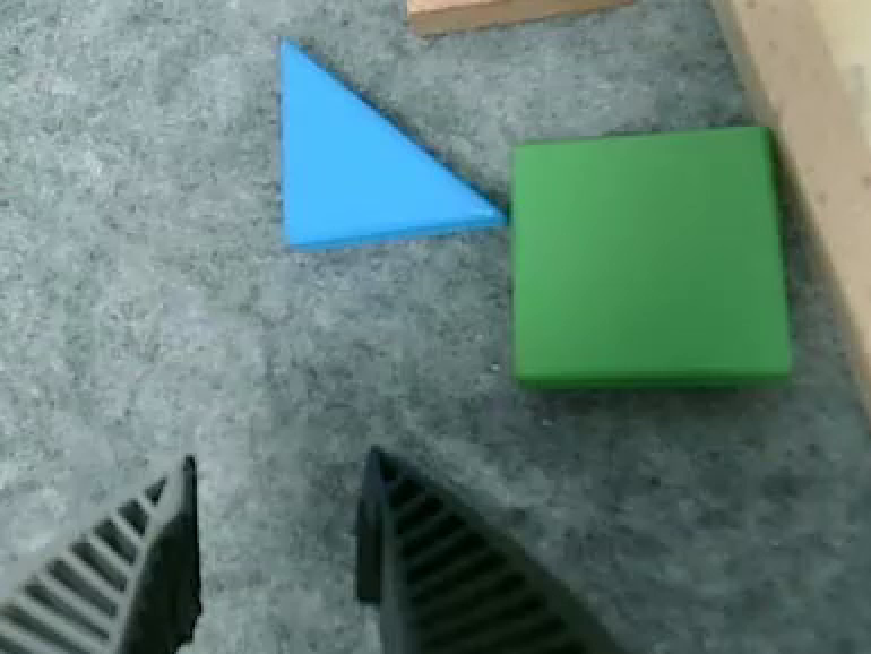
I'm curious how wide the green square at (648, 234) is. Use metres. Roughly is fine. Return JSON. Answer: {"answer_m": 0.03}
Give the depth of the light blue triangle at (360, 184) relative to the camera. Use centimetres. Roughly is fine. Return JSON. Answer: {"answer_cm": 14}
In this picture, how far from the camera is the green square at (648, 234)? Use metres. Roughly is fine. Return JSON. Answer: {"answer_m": 0.13}
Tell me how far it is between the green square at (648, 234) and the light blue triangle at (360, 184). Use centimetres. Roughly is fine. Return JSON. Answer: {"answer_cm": 4}
